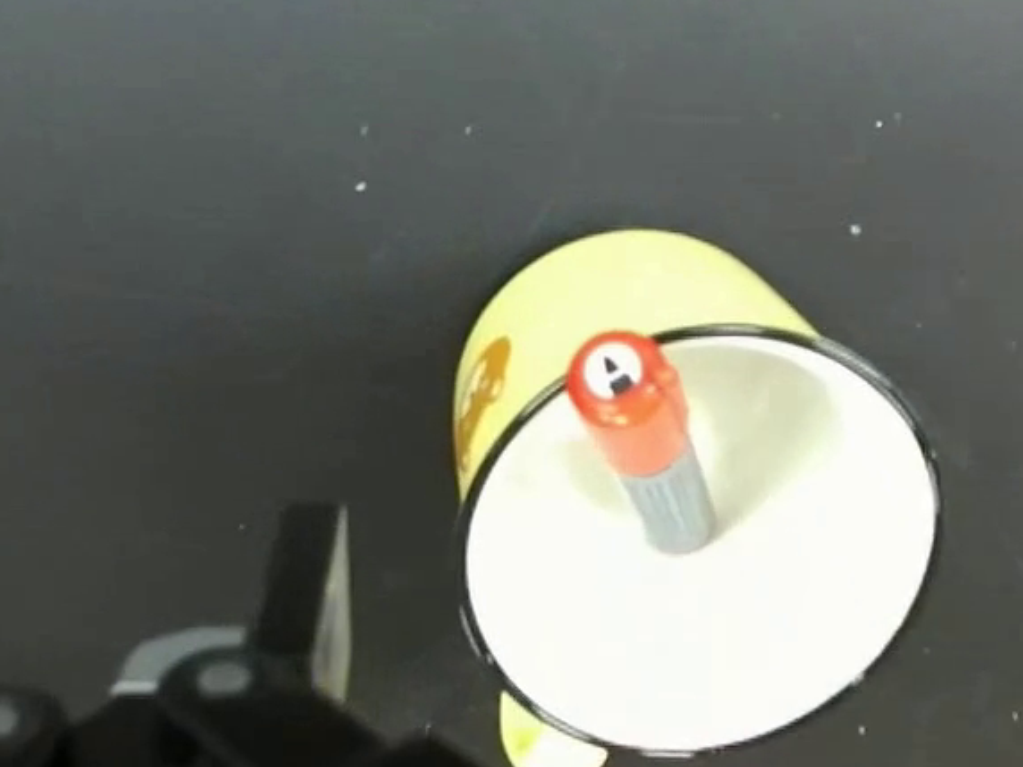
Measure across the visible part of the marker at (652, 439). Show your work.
True span ≈ 1.7 cm
Edge pixels: (608, 464), (689, 419)
Span in pixels = √((689 − 608)² + (464 − 419)²) = 93 px
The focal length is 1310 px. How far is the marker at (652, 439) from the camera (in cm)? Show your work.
Distance = focal length × true span / span in pixels = 1310 × 1.7 / 93 = 23.9 cm
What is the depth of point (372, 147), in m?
0.31
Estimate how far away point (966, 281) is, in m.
0.34
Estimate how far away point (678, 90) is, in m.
0.31
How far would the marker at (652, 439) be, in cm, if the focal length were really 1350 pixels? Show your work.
Distance = focal length × true span / span in pixels = 1350 × 1.7 / 93 = 24.7 cm
